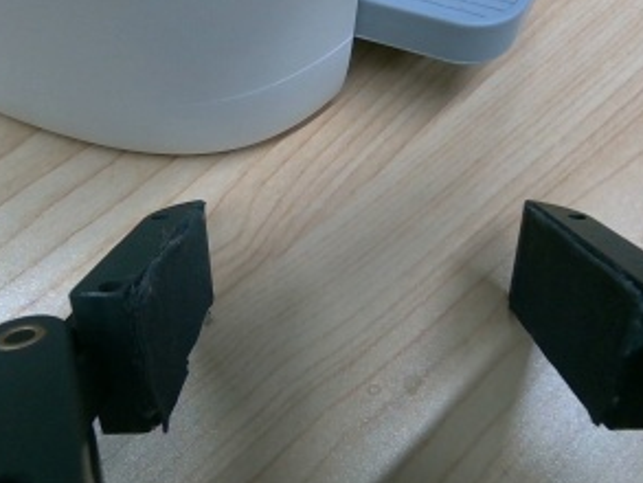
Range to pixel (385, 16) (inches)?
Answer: 4.2 in
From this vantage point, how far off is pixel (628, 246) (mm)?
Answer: 75 mm
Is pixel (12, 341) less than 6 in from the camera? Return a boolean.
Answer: True
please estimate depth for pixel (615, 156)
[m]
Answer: 0.124 m
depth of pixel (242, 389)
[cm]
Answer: 9.7 cm
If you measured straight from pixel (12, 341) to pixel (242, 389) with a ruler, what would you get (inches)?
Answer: 1.7 in
